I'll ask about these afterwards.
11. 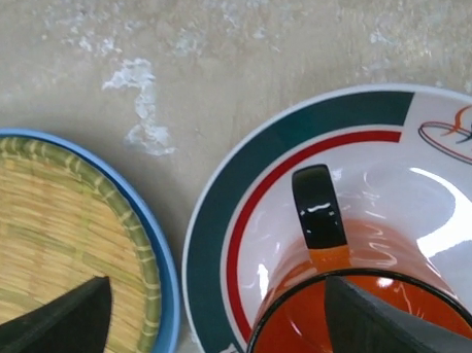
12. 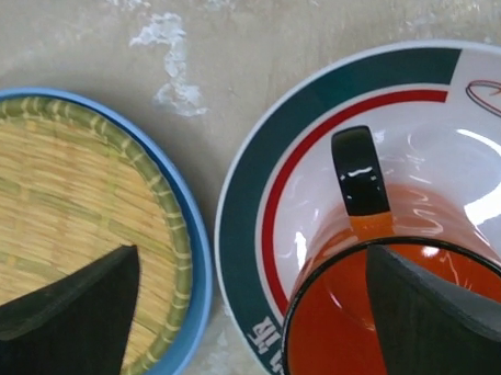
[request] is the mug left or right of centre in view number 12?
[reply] Right.
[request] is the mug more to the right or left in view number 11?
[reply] Right.
